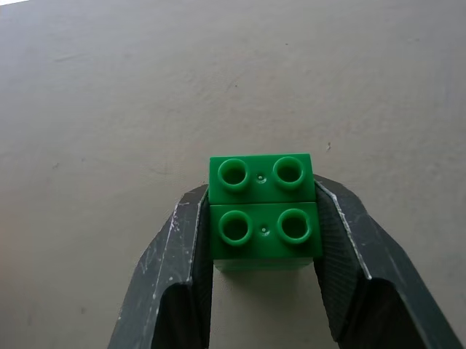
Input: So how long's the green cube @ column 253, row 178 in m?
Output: around 0.032 m
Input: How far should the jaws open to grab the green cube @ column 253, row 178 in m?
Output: I'd say 0.015 m.
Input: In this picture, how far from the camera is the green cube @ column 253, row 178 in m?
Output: Its depth is about 0.088 m.
